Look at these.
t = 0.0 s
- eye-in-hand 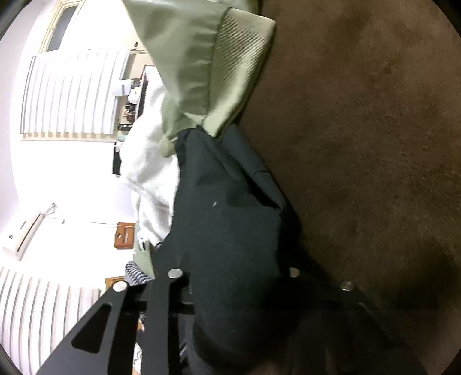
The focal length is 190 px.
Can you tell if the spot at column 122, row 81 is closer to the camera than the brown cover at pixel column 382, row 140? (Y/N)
N.

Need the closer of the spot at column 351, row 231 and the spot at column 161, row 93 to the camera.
The spot at column 351, row 231.

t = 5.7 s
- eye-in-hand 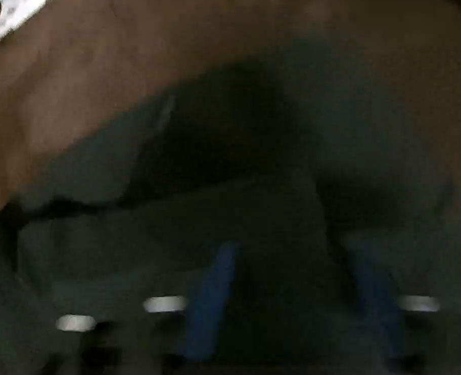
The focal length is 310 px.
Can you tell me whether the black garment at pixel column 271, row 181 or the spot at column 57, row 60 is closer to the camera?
The black garment at pixel column 271, row 181.

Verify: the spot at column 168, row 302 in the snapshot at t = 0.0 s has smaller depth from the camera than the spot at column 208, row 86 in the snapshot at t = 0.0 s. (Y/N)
Y.

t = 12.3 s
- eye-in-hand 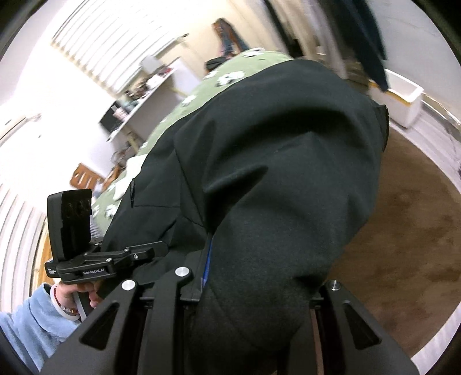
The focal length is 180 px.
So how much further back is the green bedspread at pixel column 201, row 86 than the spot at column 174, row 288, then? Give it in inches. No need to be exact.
About 29 inches.

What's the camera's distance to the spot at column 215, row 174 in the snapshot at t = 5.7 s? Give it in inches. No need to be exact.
About 9 inches.

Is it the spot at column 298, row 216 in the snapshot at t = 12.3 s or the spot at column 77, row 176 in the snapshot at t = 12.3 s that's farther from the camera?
The spot at column 77, row 176 in the snapshot at t = 12.3 s.

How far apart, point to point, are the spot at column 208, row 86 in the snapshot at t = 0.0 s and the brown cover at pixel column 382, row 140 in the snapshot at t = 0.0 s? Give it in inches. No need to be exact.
About 8 inches.

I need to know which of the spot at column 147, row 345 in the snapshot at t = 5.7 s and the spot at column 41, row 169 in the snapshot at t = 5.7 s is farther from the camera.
The spot at column 41, row 169 in the snapshot at t = 5.7 s.

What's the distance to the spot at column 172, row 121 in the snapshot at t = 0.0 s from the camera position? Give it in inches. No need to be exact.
About 14 inches.

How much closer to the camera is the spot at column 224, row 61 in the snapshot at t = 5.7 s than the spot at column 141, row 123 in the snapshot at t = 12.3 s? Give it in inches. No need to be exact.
62 inches.

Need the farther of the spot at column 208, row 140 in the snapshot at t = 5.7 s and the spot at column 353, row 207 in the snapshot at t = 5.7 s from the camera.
The spot at column 208, row 140 in the snapshot at t = 5.7 s.

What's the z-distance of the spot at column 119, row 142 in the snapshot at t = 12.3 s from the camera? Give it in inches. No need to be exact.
About 72 inches.

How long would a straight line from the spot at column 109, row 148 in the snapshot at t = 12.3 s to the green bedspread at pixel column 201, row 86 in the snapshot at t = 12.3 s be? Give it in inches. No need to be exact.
About 72 inches.

